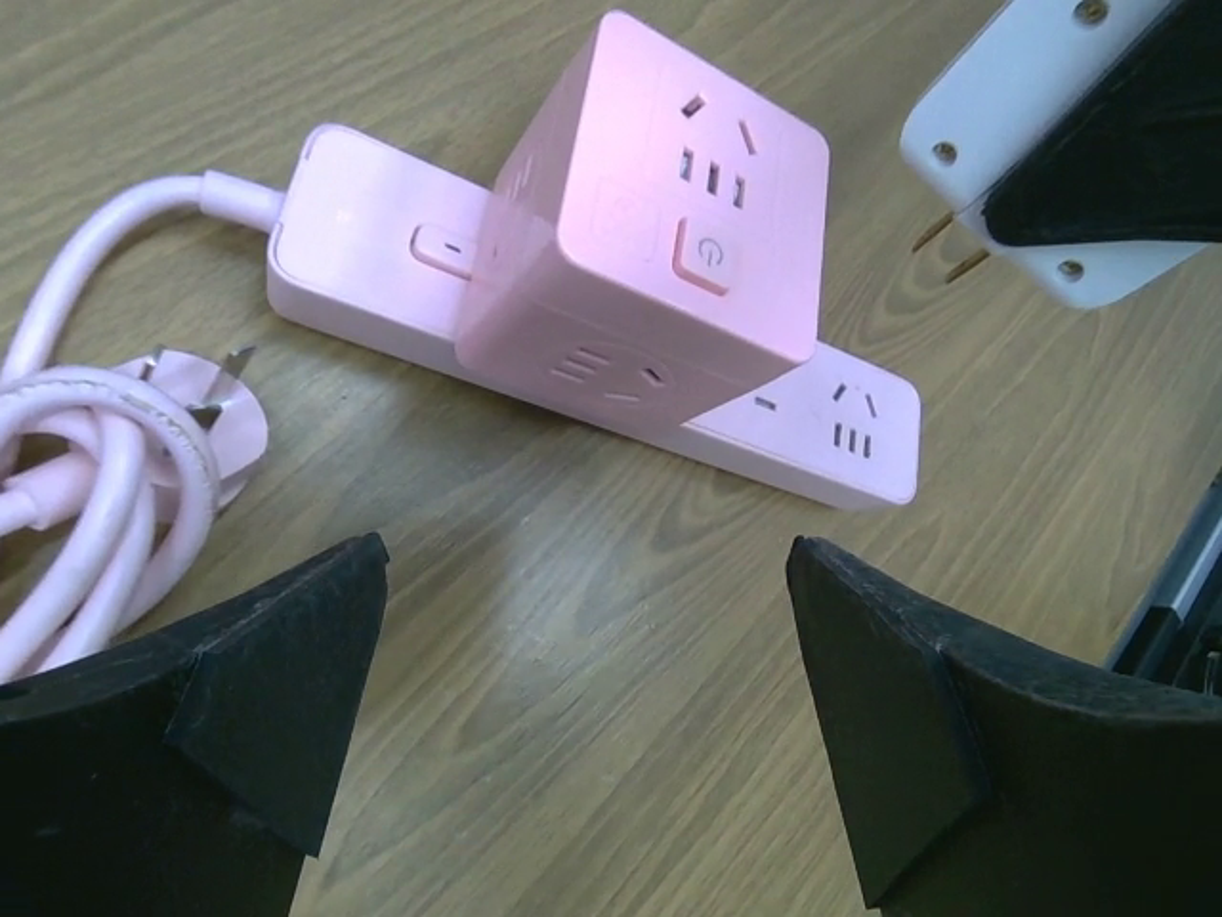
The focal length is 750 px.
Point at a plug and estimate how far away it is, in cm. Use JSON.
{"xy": [646, 272], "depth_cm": 13.4}
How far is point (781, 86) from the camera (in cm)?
27.4
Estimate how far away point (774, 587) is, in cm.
25.2
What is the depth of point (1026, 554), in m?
0.311
